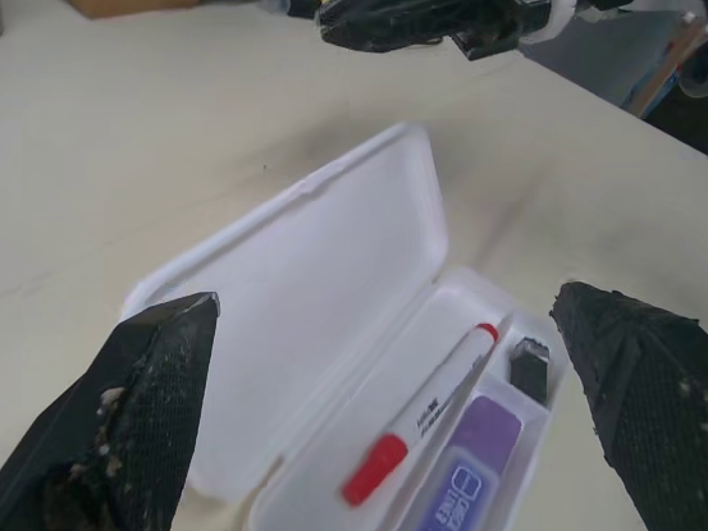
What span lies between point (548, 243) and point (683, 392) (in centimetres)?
33.3

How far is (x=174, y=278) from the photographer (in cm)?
15.7

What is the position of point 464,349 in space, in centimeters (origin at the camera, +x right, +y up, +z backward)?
(5.9, -4.6, -27.3)

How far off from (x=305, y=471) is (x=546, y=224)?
0.282 metres

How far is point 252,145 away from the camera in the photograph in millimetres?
363

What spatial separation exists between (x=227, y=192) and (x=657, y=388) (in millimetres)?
286

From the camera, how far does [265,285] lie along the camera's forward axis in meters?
0.193

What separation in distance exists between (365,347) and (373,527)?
0.084 m

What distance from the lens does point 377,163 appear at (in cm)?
24.5

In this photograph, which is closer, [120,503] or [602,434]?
[120,503]

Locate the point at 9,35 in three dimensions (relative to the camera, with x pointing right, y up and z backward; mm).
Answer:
(-261, 175, -375)

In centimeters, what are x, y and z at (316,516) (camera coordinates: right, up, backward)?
(-1.5, -10.1, -20.1)

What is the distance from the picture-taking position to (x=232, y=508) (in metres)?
0.194

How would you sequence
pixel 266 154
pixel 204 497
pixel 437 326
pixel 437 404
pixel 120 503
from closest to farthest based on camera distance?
pixel 120 503 → pixel 204 497 → pixel 437 404 → pixel 437 326 → pixel 266 154

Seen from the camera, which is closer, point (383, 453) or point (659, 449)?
point (659, 449)

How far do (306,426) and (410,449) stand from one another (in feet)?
0.154

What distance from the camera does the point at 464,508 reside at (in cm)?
20.4

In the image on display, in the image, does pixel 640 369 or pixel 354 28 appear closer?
pixel 640 369

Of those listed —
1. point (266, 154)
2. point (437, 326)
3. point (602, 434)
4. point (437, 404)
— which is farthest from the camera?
point (266, 154)

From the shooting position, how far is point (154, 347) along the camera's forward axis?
0.072 m

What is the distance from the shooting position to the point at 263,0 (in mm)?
516

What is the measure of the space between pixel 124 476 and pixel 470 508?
0.178 m

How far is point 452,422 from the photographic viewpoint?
0.237 metres
